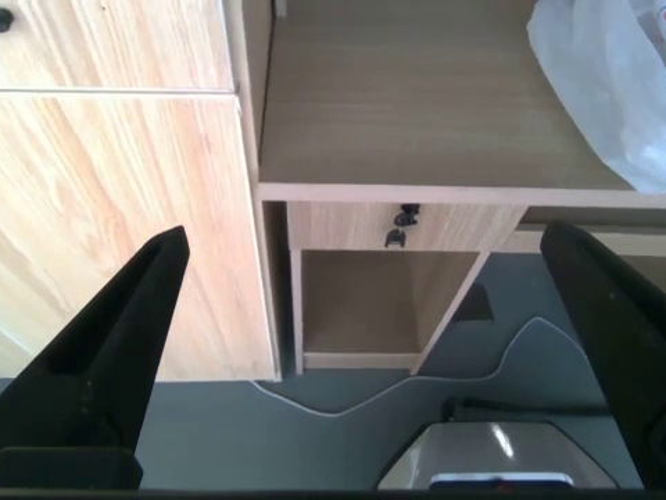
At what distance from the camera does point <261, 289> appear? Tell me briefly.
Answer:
It's 62.1 centimetres away.
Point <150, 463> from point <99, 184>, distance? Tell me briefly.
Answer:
Best guess: 68.1 centimetres.
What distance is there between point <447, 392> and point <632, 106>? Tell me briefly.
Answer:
My estimate is 72.0 centimetres.
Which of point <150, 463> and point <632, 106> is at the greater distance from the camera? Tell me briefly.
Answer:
Point <150, 463> is the more distant one.
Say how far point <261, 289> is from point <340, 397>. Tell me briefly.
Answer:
Around 46.9 centimetres, point to point.
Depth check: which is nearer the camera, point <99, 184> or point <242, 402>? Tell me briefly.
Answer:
Point <99, 184>.
